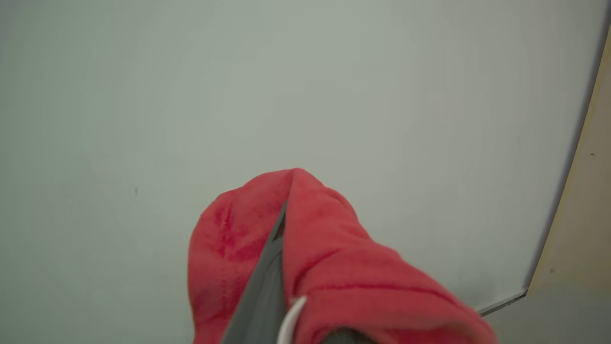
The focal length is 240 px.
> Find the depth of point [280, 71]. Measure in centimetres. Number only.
38.4
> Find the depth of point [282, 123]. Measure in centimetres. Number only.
41.5
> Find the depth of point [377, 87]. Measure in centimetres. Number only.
44.3
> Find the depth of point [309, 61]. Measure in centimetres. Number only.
39.2
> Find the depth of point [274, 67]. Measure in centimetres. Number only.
38.0
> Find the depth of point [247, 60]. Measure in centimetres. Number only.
37.0
